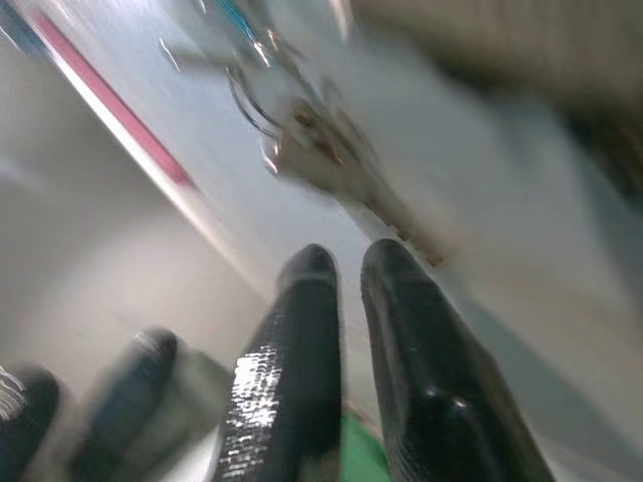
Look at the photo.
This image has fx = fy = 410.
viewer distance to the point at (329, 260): 9 cm.
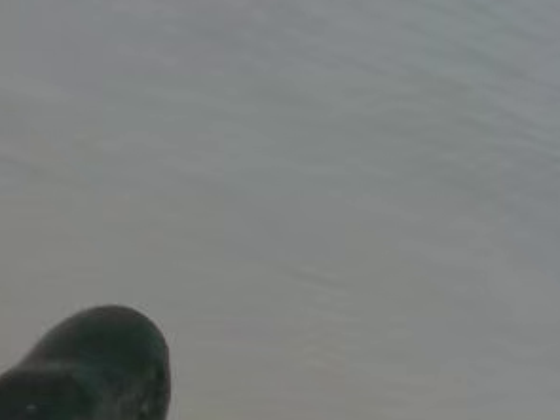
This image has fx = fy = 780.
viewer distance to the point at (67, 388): 8 cm.
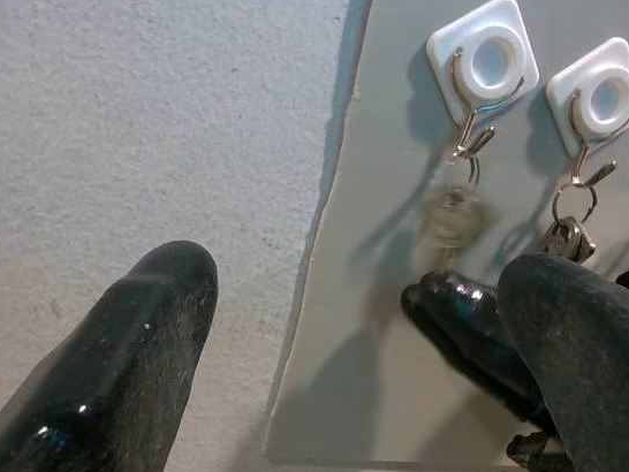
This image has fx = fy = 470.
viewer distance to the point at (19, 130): 18 cm.
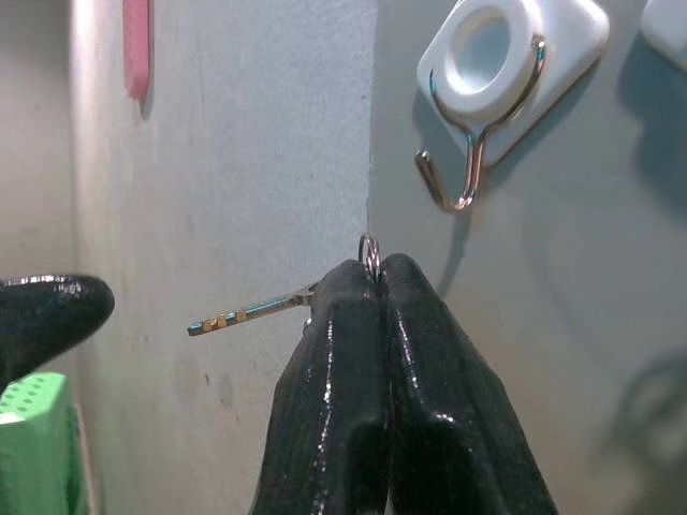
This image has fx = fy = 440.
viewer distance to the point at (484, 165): 11 cm.
